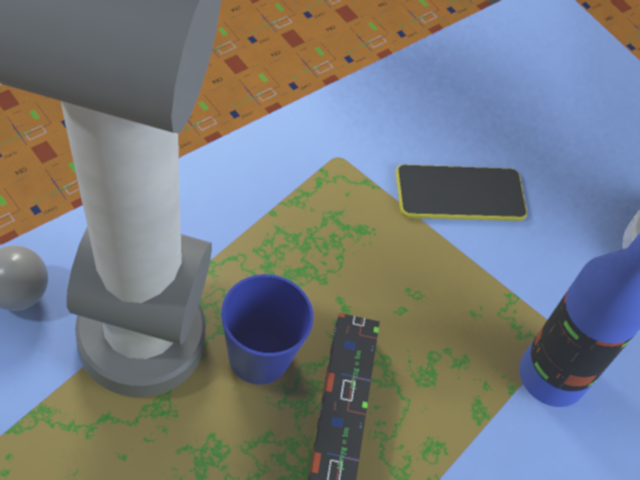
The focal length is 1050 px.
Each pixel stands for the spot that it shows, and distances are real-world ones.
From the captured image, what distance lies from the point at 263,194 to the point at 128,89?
61.4 cm

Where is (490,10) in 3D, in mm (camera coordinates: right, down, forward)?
(231, -311, 1430)

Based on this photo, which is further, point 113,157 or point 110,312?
point 110,312

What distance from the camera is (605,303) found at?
3.145ft

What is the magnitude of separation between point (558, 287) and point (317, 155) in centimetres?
32.0

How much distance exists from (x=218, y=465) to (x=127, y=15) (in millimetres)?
563

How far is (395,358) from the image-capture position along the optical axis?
1124mm

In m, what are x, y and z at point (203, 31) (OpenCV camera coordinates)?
(-0.070, -0.125, 0.634)

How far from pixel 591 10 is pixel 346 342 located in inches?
79.20

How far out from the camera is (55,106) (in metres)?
2.401

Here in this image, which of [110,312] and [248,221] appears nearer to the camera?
[110,312]

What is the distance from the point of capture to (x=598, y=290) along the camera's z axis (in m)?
0.961

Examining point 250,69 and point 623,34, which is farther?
point 623,34

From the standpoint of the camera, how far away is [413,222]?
1.222m

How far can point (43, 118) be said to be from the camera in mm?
2378

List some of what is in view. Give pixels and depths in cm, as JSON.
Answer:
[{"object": "phone", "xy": [460, 193], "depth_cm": 124.4}]

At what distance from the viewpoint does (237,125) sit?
2.446m

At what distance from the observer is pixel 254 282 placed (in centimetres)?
104.9
